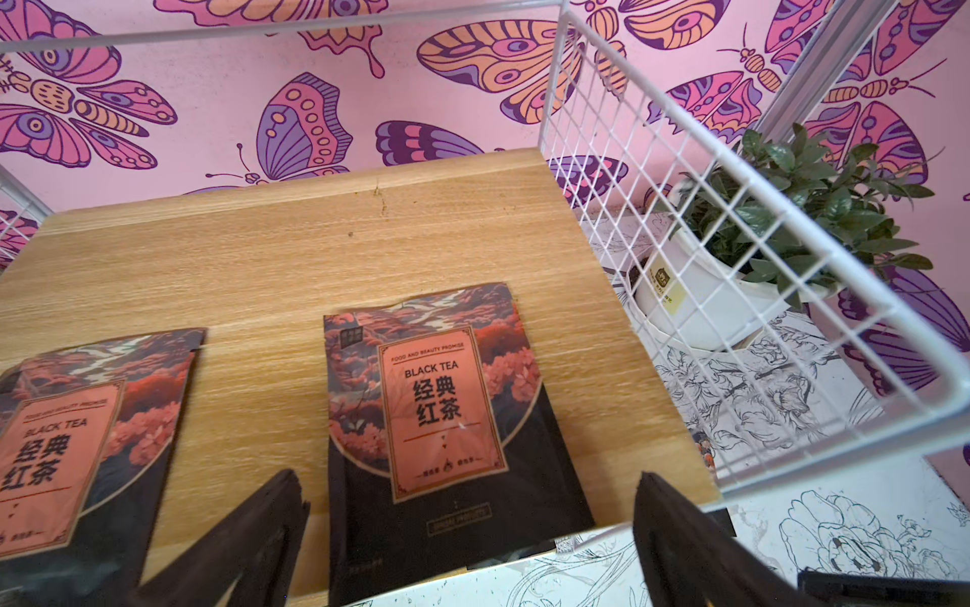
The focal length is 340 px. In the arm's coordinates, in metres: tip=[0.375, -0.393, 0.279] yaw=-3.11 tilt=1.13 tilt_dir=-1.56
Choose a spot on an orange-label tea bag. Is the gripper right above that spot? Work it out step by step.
Orange-label tea bag: at (442, 433)
Going straight down, the gripper lands at: (469, 496)
Offset right in the picture ~ -0.008 m
Offset up in the picture ~ 0.017 m
Picture right, in the arm's axes = (cos(yaw), sin(yaw)) = (cos(-3.11), sin(-3.11)) = (-1.000, -0.032)
Picture up, in the arm's axes = (-sin(yaw), cos(yaw)) = (0.032, -1.000)
Move = offset right * picture right + offset up * picture up = -0.008 * (-1.000, -0.032) + 0.017 * (0.032, -1.000) = (0.009, -0.017) m
Goal = tip + move = (0.375, -0.393) + (0.009, -0.017) = (0.384, -0.410) m
Distance to move = sqrt(0.009**2 + (-0.017)**2) = 0.019 m
Lined up (within 0.02 m)? 0.019 < 0.02, so yes
